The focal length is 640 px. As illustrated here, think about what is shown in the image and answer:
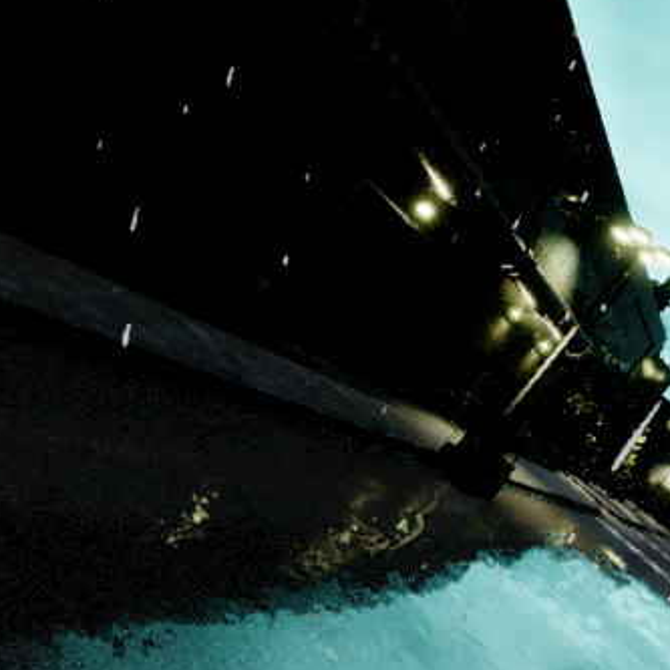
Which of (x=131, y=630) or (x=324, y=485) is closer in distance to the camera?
(x=131, y=630)

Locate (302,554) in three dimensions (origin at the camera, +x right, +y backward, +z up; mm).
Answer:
(-337, -7214, -2511)

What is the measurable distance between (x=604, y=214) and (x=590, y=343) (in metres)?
5.92

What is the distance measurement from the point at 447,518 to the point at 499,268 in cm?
947

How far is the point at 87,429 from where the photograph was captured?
261 inches

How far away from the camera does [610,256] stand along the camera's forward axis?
2699cm

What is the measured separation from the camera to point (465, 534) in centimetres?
1273

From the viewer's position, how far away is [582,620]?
1275 centimetres

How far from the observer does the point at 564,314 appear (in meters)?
23.6

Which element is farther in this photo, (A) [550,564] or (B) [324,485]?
(A) [550,564]

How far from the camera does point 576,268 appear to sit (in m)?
25.8

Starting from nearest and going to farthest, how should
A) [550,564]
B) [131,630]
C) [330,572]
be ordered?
[131,630]
[330,572]
[550,564]

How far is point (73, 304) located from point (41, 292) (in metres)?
0.46

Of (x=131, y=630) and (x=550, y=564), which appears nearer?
(x=131, y=630)

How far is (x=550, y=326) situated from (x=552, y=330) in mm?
758

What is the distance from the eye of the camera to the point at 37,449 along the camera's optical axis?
575 centimetres

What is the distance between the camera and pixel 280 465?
9.28 metres

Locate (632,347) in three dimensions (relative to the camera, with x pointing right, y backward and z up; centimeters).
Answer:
(1748, -3624, -80)

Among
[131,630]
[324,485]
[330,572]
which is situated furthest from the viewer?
[324,485]

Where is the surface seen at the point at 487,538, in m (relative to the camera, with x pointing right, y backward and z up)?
(3.40, -13.67, -4.51)

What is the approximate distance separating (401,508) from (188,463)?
5.18m

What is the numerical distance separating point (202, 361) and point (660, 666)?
40.6ft

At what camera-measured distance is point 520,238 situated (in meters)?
18.7
